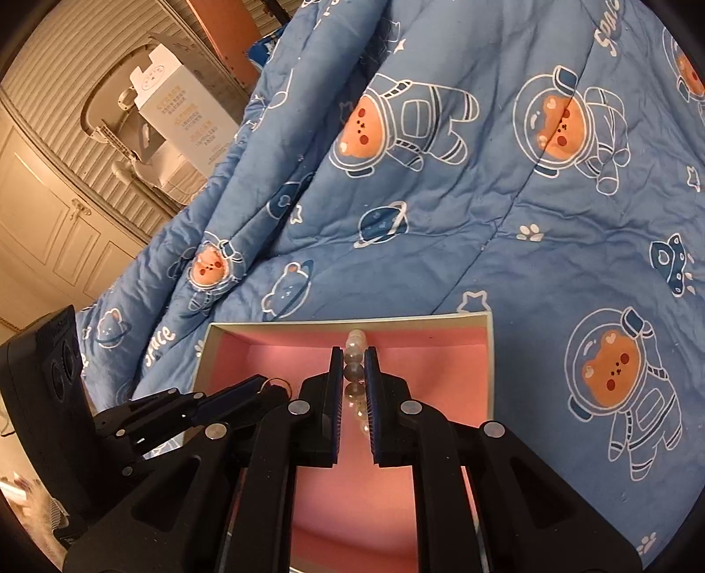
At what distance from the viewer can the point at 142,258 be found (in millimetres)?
245

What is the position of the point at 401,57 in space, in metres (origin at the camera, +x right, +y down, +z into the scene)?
(0.032, -0.146, 0.127)

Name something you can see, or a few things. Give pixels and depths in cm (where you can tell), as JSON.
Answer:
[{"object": "panelled door", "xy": [53, 238]}, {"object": "tall white carton", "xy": [185, 115], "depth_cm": 33.0}]

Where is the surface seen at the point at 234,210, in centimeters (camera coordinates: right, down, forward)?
(-10.7, -6.8, 22.4)

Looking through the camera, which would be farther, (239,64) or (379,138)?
(239,64)

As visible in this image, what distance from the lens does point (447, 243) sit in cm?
19.3

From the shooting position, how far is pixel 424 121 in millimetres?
148

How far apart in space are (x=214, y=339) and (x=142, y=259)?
15.6cm

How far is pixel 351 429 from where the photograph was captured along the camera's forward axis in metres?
0.158

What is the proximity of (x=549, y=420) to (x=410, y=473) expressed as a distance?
8.6cm

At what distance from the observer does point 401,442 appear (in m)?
0.067

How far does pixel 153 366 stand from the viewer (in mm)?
241

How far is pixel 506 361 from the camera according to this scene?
137 millimetres

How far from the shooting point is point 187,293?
0.810 feet

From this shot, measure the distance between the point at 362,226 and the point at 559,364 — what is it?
0.186 metres

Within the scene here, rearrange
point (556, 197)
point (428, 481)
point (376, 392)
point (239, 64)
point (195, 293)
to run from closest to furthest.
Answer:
1. point (428, 481)
2. point (376, 392)
3. point (556, 197)
4. point (195, 293)
5. point (239, 64)

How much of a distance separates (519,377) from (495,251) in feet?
0.291
